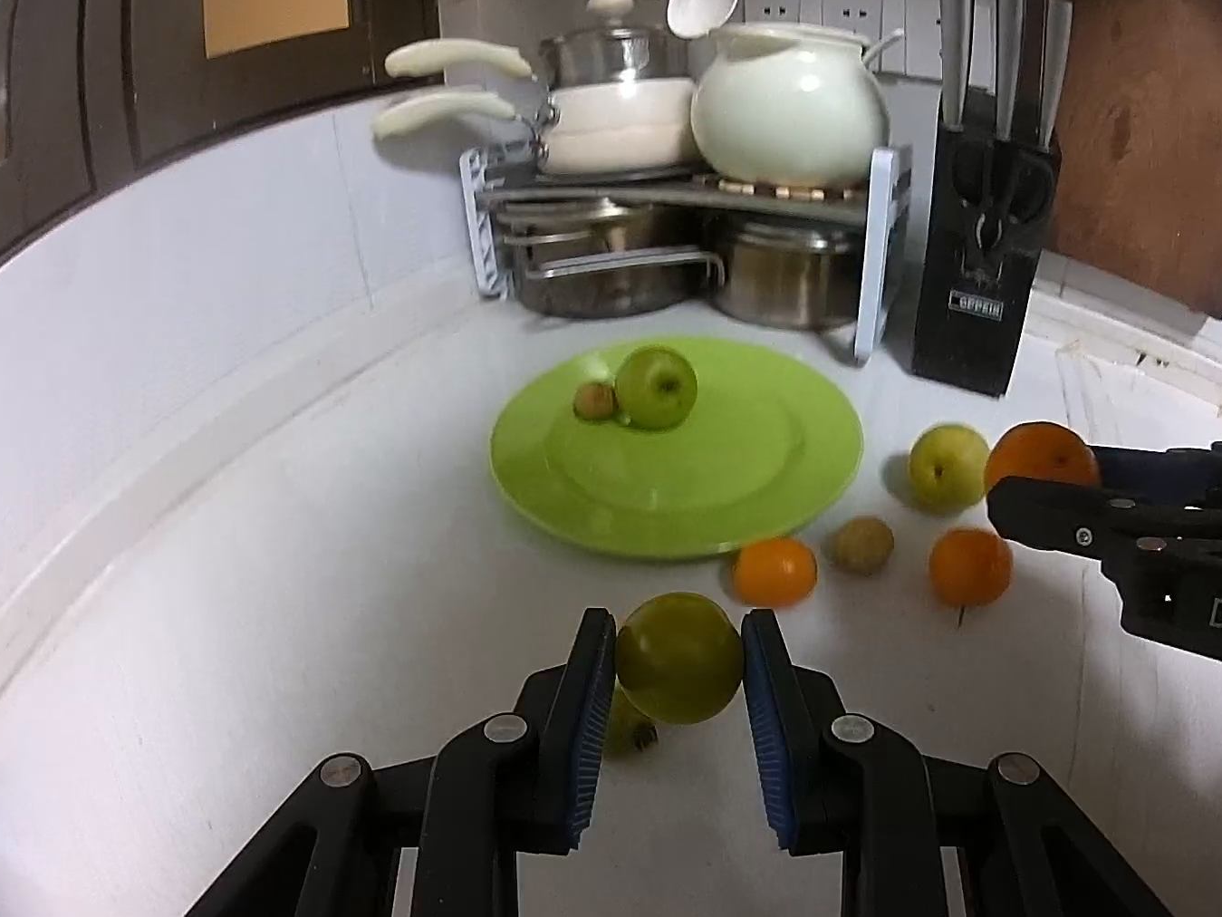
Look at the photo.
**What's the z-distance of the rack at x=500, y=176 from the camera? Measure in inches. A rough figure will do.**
19

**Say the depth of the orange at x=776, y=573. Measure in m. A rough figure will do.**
0.23

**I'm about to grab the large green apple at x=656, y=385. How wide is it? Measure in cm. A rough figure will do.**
5

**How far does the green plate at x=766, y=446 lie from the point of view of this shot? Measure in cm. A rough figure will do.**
33

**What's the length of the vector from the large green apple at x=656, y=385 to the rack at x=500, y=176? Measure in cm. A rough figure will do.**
34

